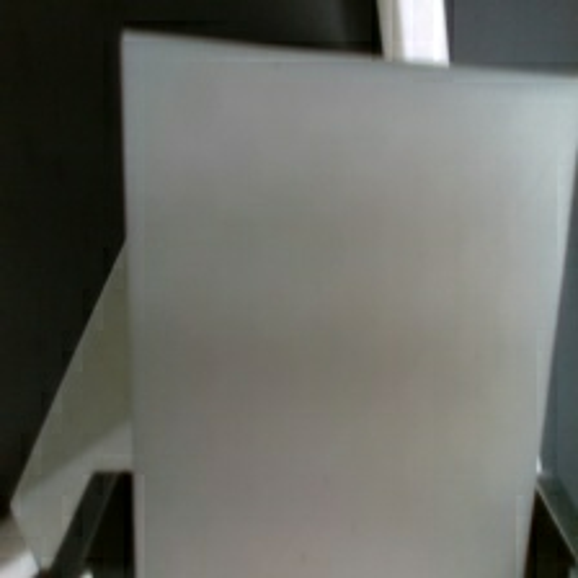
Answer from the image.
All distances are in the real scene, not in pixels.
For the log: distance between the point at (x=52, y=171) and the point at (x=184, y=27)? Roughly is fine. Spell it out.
eight centimetres
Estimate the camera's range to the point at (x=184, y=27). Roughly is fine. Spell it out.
twenty centimetres
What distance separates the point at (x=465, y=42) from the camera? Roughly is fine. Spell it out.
twenty-two centimetres
